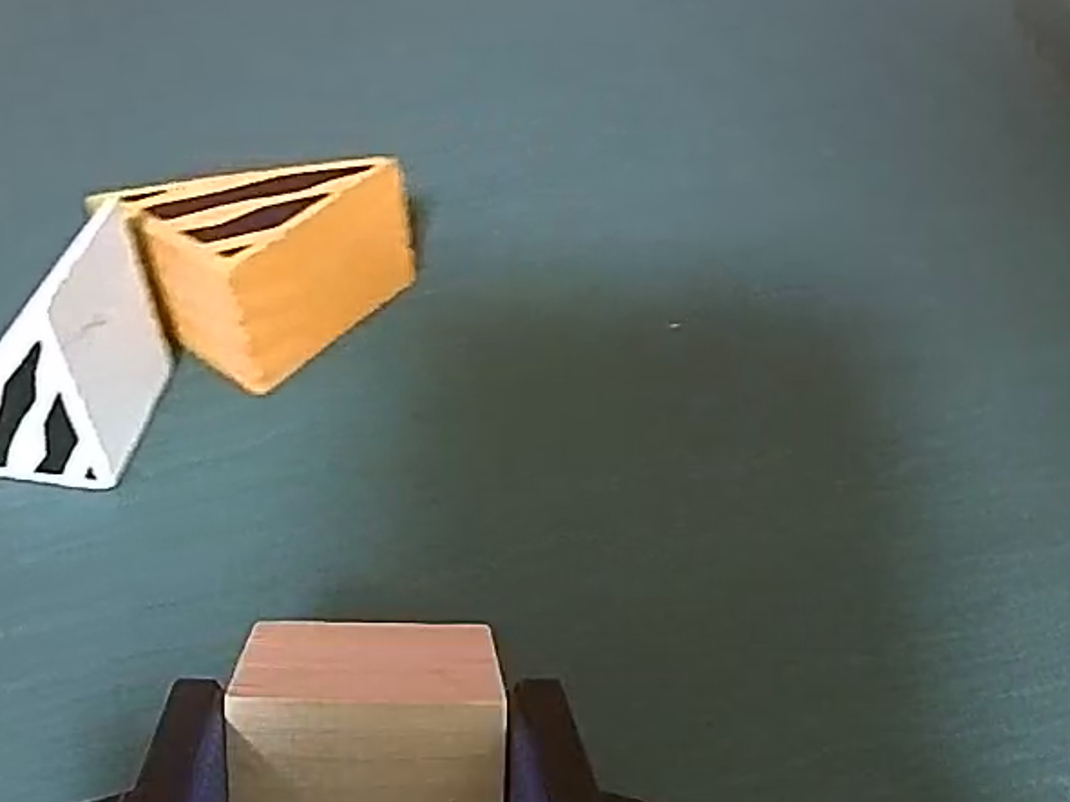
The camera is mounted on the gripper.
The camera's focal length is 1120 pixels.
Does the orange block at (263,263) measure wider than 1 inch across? yep
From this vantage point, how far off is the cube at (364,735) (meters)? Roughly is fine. Somewhere near 0.11 meters.
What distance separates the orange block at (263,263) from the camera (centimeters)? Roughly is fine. Looks like 18 centimeters.
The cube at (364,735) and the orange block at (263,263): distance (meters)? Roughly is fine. approx 0.10 meters
